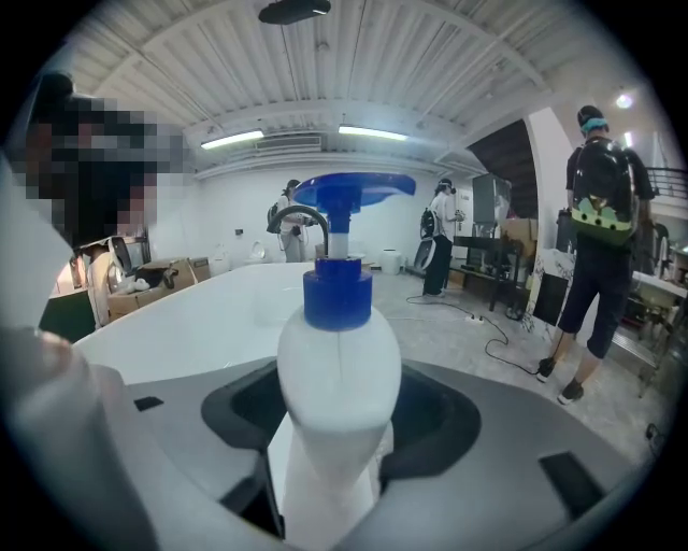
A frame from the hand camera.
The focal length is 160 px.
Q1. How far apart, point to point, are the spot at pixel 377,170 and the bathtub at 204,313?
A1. 13.4 feet

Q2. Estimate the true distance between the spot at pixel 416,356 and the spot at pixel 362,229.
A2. 10.3 feet

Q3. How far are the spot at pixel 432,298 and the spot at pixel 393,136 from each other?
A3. 8.7 feet

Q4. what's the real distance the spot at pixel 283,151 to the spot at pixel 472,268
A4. 13.1 feet

